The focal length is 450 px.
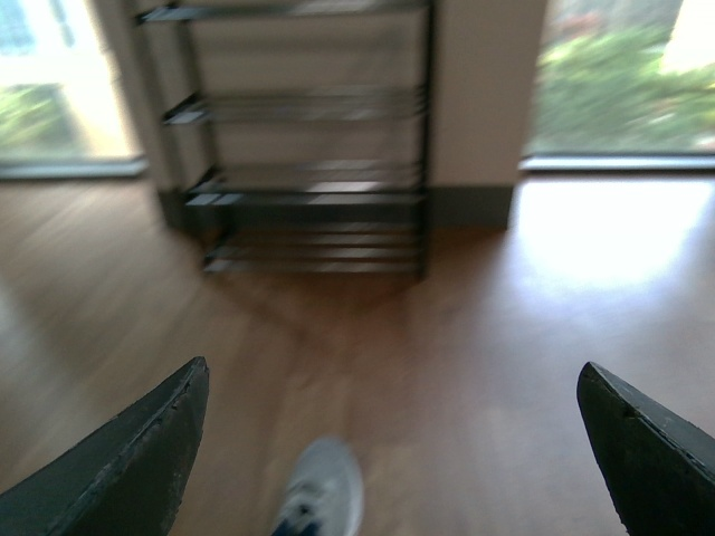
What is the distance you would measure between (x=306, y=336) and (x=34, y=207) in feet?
3.419

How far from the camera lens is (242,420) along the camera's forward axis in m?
0.658

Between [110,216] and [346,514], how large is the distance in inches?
41.91

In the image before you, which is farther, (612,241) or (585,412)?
(612,241)

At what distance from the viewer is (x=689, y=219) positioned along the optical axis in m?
1.010

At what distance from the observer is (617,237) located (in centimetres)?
97.4

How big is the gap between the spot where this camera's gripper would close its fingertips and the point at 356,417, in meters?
0.587

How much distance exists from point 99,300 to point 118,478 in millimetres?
985

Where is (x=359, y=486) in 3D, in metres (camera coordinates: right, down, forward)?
(0.002, 0.273, 0.567)

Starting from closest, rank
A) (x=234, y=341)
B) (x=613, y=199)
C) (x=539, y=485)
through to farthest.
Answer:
(x=539, y=485) < (x=234, y=341) < (x=613, y=199)

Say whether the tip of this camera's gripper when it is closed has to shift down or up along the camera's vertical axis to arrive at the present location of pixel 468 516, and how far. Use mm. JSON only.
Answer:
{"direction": "down", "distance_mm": 274}

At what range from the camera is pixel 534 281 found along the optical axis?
86.9 cm

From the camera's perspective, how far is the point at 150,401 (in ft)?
0.261

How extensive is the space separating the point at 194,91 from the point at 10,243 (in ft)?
2.150

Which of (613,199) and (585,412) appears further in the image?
(613,199)

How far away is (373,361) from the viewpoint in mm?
736

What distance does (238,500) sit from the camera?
0.562 m

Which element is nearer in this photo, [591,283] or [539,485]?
[539,485]

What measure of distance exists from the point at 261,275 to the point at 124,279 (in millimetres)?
310

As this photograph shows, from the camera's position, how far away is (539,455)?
1.945 ft

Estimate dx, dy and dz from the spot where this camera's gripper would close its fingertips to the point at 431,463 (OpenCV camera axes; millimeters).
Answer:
(91, 233, 493)

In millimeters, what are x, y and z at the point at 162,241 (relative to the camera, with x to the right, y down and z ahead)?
(-479, -78, 1089)

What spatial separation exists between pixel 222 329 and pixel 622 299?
73.5 centimetres

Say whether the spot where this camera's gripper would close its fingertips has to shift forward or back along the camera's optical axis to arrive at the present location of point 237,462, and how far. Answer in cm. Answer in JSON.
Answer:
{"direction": "forward", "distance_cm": 50.4}

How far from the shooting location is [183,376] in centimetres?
8.7

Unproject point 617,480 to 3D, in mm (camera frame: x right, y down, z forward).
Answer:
(50, 40, 86)

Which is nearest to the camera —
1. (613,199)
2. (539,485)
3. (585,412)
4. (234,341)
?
(585,412)
